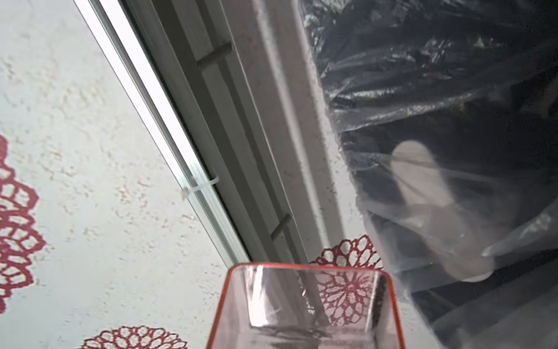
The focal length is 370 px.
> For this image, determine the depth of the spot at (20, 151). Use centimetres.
36.2 cm.
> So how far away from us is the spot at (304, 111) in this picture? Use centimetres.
41.7 cm.
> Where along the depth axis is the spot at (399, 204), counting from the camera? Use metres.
0.184 m.
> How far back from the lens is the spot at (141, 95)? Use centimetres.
32.9 cm.
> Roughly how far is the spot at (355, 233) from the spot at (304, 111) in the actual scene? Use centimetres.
20.6 cm.
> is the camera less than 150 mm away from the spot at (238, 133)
Nope.
